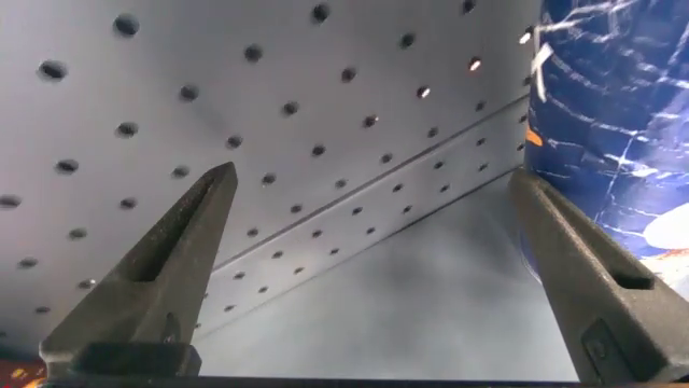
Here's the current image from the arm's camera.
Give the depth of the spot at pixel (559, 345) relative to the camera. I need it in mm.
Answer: 159 mm.
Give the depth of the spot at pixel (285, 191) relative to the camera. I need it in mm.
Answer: 160 mm.
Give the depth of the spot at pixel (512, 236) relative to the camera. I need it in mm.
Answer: 190 mm.
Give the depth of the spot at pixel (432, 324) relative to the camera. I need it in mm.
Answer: 180 mm.
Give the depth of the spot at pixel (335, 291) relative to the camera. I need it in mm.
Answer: 206 mm.
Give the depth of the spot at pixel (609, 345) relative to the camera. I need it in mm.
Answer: 78 mm.
